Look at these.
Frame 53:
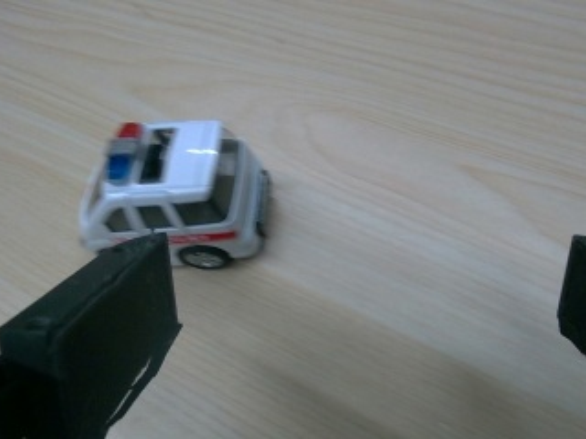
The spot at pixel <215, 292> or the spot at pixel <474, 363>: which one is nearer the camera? The spot at pixel <474, 363>, I think.
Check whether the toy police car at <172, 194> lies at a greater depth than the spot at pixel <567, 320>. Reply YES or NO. YES
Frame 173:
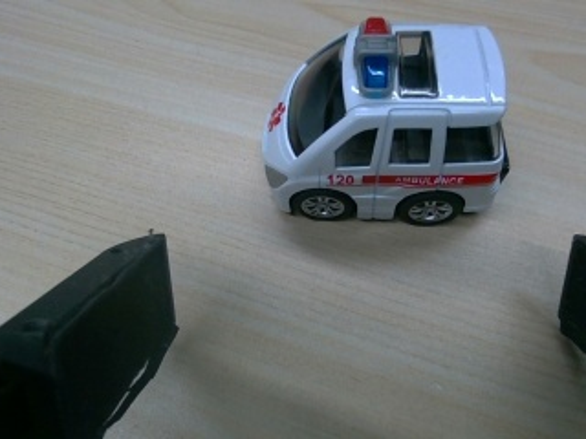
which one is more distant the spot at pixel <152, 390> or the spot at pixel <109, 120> Probably the spot at pixel <109, 120>.
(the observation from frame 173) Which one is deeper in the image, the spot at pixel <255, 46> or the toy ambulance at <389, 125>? The spot at pixel <255, 46> is deeper.
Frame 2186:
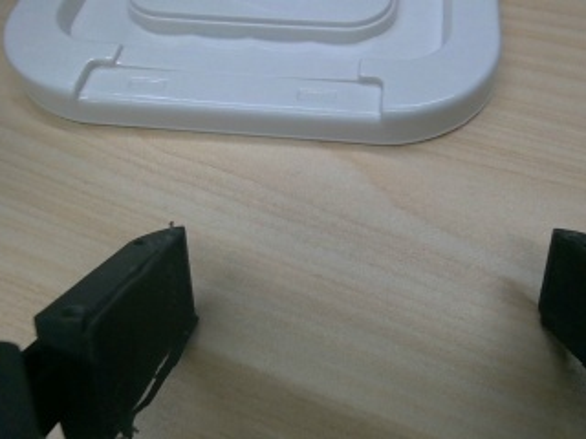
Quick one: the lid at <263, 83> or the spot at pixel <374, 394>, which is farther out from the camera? The more distant is the lid at <263, 83>.
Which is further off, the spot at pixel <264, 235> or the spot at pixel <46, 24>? The spot at pixel <46, 24>, by depth.
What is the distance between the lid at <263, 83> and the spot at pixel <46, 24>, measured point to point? approx 0.079m
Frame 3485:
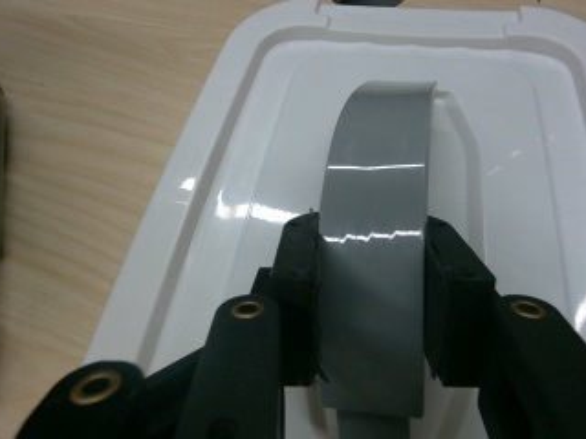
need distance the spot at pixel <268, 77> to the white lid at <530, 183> Straight line: 0.131m.
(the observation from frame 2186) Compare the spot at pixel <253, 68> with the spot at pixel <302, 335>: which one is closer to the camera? It's the spot at pixel <302, 335>.
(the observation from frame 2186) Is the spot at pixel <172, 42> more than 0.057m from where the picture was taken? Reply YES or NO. YES
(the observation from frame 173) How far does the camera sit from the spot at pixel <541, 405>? Estimated at 0.086m.
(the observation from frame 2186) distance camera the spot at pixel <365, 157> Roughly 0.120m from the viewpoint.
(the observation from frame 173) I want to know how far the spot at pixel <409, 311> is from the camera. Roughly 0.099m.
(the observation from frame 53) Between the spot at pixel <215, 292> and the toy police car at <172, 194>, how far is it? 0.039m or so.
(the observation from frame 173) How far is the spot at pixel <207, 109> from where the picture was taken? Maybe 0.139m.
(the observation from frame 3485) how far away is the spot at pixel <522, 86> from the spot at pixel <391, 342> My estimate is 0.156m.
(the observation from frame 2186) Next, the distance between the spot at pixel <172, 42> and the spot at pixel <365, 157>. ~0.080m
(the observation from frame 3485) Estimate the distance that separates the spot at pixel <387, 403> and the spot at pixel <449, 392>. Around 0.030m, point to point.
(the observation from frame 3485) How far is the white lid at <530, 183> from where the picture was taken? The depth is 0.151m.
